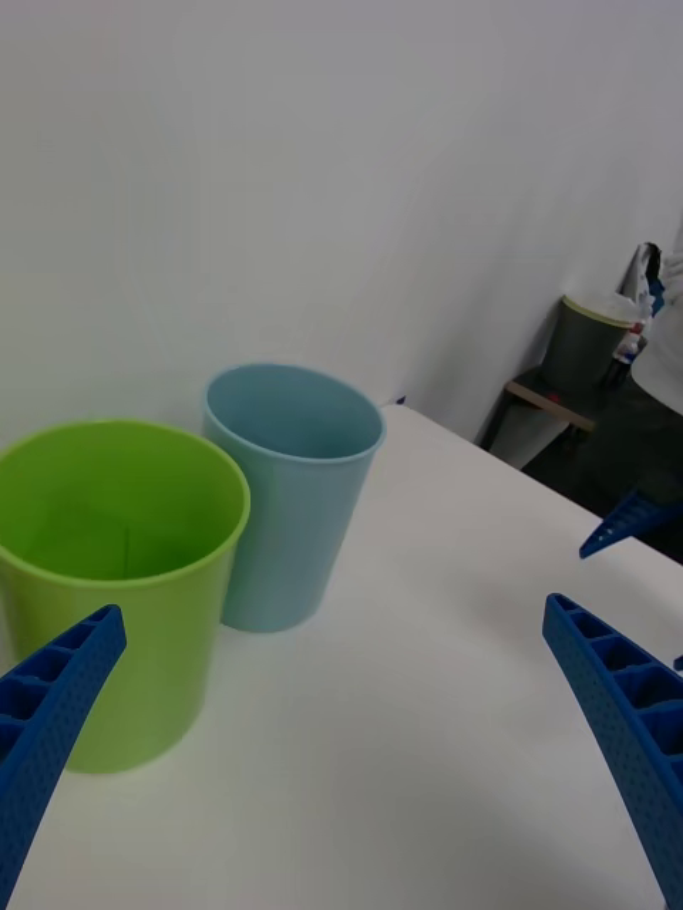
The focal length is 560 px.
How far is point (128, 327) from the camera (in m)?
0.516
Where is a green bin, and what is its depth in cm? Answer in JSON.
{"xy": [113, 569], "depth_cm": 48.8}
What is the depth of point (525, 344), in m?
1.503
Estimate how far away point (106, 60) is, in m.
0.393
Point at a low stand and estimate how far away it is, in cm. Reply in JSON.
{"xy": [555, 403], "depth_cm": 153.8}
